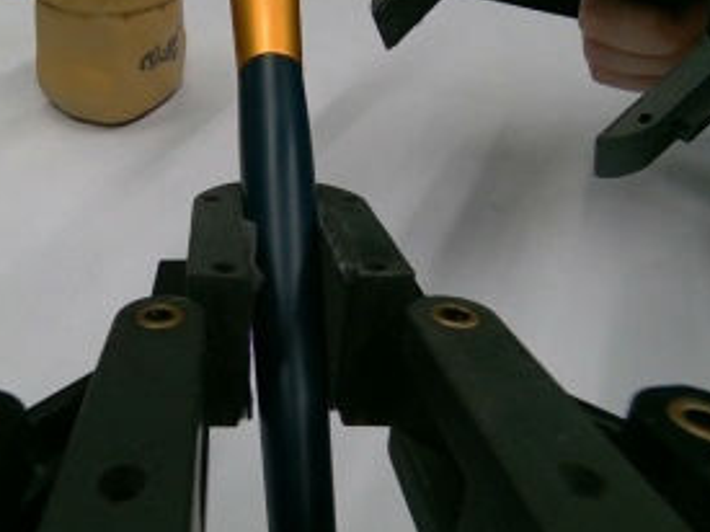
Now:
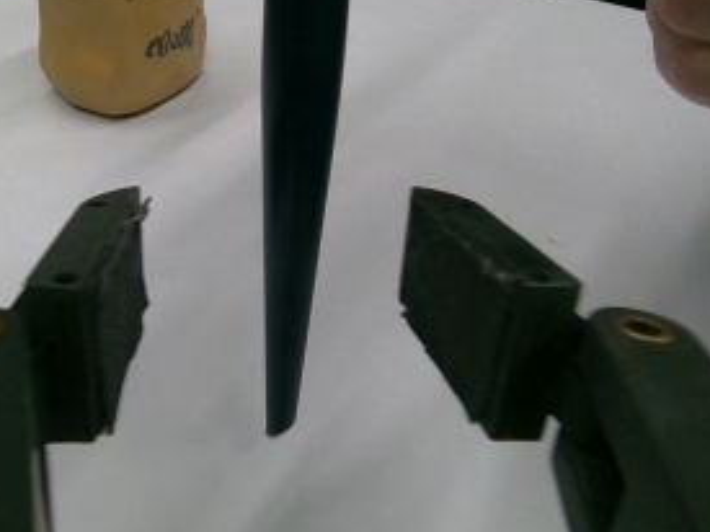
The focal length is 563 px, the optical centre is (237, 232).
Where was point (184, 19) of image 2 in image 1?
[170, 35]
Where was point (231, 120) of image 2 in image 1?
[213, 123]
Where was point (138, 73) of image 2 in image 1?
[133, 85]
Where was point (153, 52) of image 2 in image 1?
[146, 66]
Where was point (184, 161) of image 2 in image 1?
[179, 161]
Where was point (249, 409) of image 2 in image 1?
hidden
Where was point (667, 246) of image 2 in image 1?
[588, 211]
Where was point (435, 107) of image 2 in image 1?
[390, 105]
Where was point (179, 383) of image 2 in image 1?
hidden
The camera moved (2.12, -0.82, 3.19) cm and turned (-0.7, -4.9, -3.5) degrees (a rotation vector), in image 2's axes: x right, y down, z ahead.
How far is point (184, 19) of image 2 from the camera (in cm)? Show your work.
Match in image 1: (170, 35)
Lens distortion: small
Without the rotation = (170, 35) rotated by (0.7, 4.9, 3.5) degrees = (231, 26)
Disparity in x = 231 - 184 = 47 px
Pixels from centre = 231 - 237 = -6 px
Depth = (focal length · move right - pixels from centre · move ahead) / disparity = (563 · 2.12 - (-6) · 3.19) / 47 = (1193.56 - (-19.14)) / 47 = 1212.7 / 47 = 25.8 cm
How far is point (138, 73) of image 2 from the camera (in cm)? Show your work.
Match in image 1: (133, 85)
Lens distortion: small
Without the rotation = (133, 85) rotated by (0.7, 4.9, 3.5) degrees = (191, 75)
Disparity in x = 191 - 138 = 53 px
Pixels from centre = 191 - 237 = -46 px
Depth = (focal length · move right - pixels from centre · move ahead) / disparity = (563 · 2.12 - (-46) · 3.19) / 53 = (1193.56 - (-146.74)) / 53 = 1340.3 / 53 = 25.3 cm
